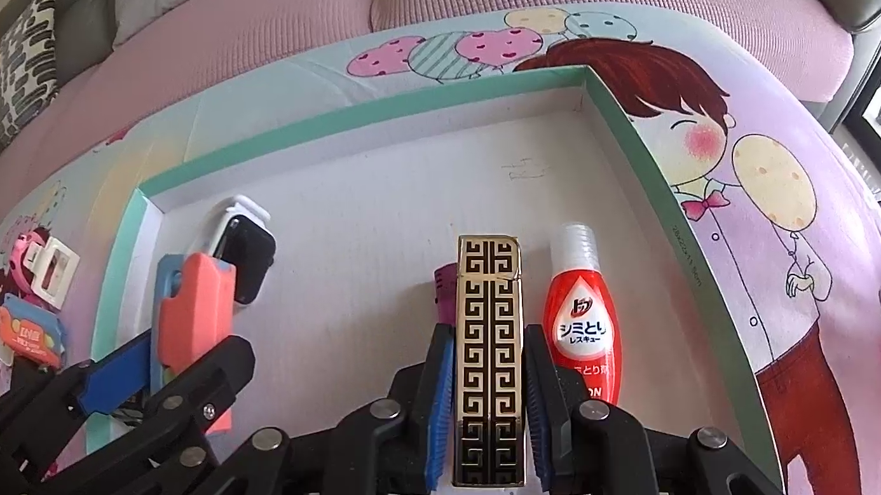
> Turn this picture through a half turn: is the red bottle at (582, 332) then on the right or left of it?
left
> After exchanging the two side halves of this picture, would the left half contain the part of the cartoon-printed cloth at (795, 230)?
yes
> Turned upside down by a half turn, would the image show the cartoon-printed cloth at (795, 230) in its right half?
no
